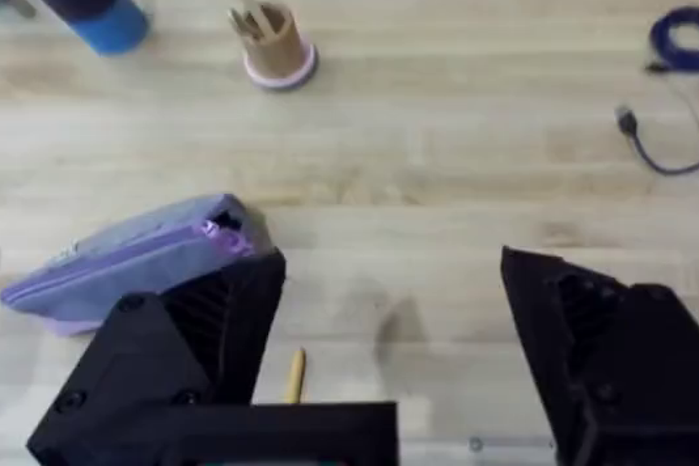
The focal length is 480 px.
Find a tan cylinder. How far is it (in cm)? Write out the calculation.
Location: (274, 51)
Endpoints: (246, 51), (296, 31)
Apparent size = √((296 - 246)² + (51 - 31)²) = 54 px
Real size ≈ 5.5 cm
Depth = focal length × real size / apparent size = 480 × 5.5 / 54 = 48.9 cm
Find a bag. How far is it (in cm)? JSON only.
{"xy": [172, 244], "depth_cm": 40.0}
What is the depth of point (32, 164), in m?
0.537
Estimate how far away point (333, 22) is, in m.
0.566
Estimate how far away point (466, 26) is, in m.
0.550
